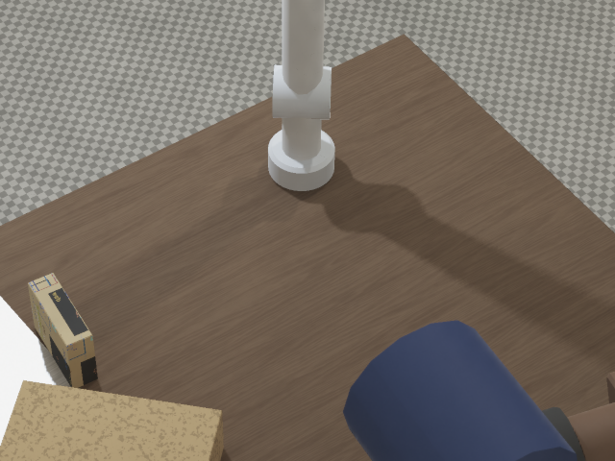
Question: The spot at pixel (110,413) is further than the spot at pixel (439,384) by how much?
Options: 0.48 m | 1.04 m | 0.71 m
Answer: 0.48 m

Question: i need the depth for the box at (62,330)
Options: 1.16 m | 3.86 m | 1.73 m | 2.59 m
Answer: 1.73 m

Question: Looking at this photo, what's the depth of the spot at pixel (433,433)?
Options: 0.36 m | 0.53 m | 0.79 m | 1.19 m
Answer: 1.19 m

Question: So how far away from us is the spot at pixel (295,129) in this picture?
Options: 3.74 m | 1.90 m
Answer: 1.90 m

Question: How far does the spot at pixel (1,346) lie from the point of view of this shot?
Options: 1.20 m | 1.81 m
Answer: 1.81 m

